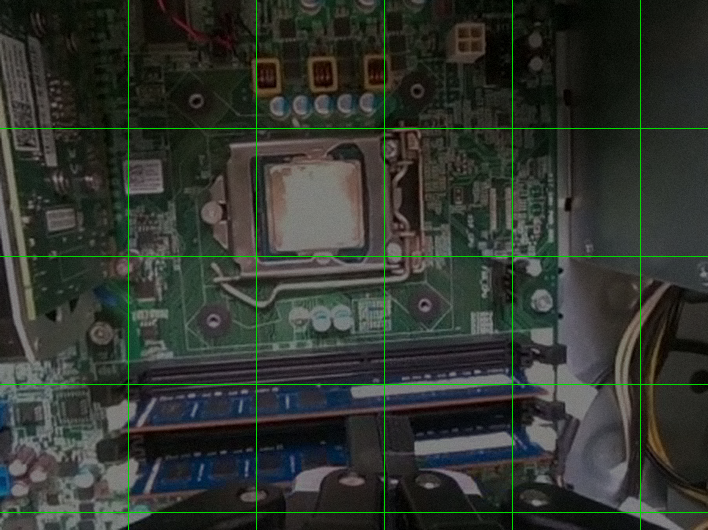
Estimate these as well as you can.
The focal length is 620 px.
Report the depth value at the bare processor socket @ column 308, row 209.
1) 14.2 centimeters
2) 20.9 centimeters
2) 20.9 centimeters
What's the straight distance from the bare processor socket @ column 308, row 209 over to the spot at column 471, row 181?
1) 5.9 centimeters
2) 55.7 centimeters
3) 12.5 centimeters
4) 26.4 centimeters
1) 5.9 centimeters
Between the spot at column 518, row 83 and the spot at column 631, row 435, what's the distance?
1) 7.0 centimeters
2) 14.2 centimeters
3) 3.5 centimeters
2) 14.2 centimeters
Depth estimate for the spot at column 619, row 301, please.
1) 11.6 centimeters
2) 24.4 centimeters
2) 24.4 centimeters
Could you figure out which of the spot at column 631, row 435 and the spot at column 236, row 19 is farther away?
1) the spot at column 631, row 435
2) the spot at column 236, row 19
1) the spot at column 631, row 435
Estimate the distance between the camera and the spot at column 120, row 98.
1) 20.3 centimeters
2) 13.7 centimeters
1) 20.3 centimeters
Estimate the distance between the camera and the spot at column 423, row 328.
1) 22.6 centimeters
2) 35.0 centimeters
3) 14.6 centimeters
1) 22.6 centimeters
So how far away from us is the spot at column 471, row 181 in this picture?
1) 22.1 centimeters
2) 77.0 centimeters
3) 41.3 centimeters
1) 22.1 centimeters
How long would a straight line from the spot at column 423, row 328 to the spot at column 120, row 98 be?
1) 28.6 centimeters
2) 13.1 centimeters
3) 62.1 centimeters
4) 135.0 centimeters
2) 13.1 centimeters
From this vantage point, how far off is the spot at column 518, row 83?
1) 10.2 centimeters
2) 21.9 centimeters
2) 21.9 centimeters
